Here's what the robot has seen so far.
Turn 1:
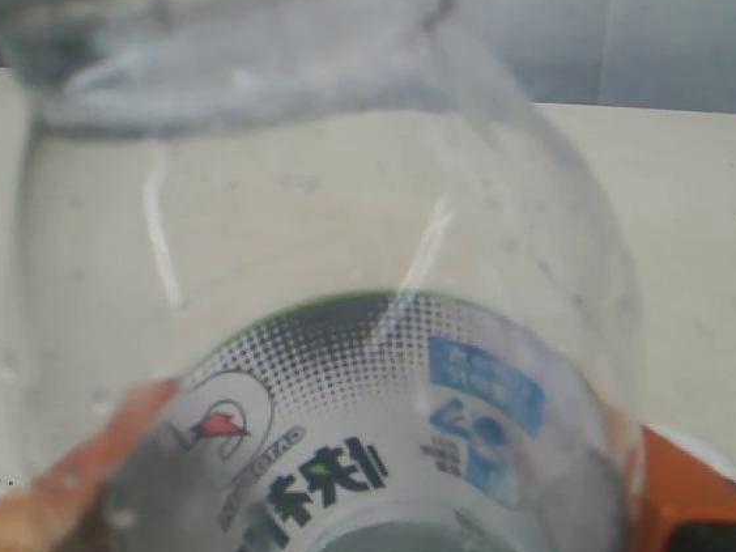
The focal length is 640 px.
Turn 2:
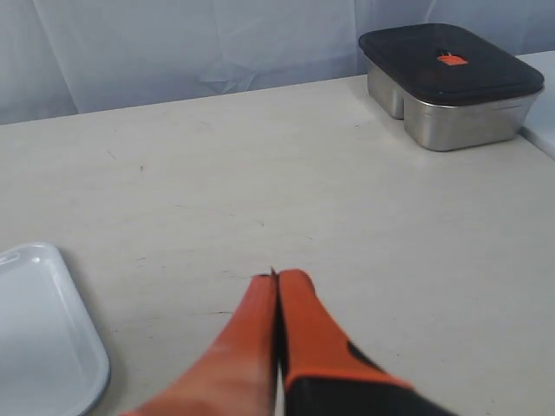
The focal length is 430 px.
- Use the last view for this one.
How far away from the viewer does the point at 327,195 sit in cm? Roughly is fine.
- 43cm
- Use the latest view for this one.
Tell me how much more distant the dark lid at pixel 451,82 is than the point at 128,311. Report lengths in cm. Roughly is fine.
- 13cm
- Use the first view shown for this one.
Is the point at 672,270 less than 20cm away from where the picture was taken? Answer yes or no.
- No
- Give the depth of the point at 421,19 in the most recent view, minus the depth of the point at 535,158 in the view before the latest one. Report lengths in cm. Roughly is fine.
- 27cm
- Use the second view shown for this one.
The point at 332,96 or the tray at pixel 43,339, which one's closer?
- The tray at pixel 43,339
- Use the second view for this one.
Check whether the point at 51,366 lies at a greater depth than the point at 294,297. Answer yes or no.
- Yes
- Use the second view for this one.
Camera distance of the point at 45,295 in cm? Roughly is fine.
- 35cm
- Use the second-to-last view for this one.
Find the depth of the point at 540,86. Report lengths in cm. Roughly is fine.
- 54cm
